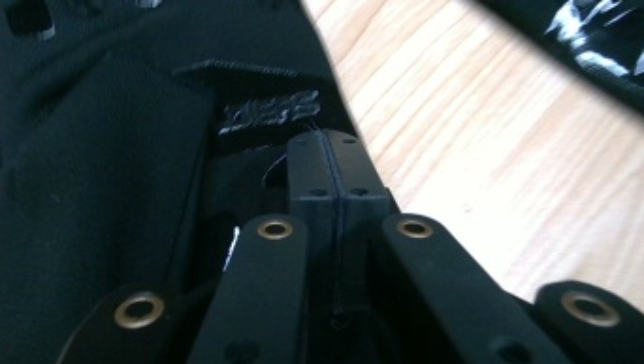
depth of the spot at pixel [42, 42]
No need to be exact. 100 mm.
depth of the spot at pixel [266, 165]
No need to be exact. 106 mm.
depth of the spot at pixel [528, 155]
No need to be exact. 146 mm.
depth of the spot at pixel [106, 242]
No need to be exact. 89 mm.
